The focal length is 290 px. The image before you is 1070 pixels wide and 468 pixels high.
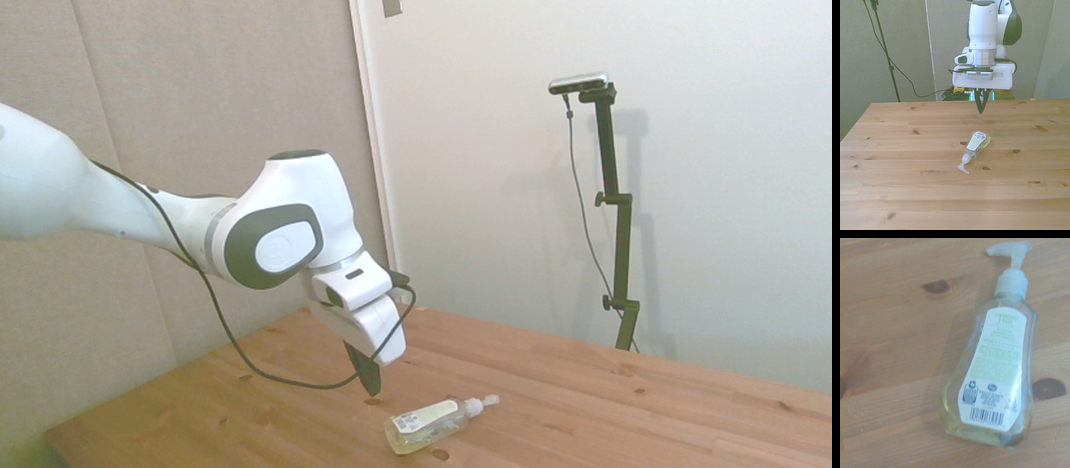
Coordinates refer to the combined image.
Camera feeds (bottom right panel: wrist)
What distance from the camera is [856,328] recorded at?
0.280m

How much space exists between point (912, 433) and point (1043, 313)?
0.168m

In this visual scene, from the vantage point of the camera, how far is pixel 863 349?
0.274 metres

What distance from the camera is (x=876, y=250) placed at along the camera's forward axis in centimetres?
30.1

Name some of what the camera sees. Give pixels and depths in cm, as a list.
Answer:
- sanitizer (996, 370): 23.6 cm

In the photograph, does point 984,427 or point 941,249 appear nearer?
point 984,427

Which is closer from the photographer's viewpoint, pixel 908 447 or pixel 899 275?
pixel 908 447

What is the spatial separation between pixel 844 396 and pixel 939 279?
0.476 feet

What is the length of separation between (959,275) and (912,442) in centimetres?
16.8

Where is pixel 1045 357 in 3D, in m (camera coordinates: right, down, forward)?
(0.084, 0.004, 0.274)

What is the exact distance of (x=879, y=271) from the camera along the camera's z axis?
0.295 m

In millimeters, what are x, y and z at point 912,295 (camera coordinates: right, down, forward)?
(-43, -57, 288)

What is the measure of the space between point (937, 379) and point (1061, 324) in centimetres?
13.1

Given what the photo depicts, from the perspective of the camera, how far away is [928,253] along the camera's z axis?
30.0 centimetres

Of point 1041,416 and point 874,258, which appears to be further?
point 874,258

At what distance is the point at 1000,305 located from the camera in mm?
256

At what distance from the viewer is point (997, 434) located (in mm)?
231

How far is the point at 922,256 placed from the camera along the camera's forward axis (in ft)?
0.980
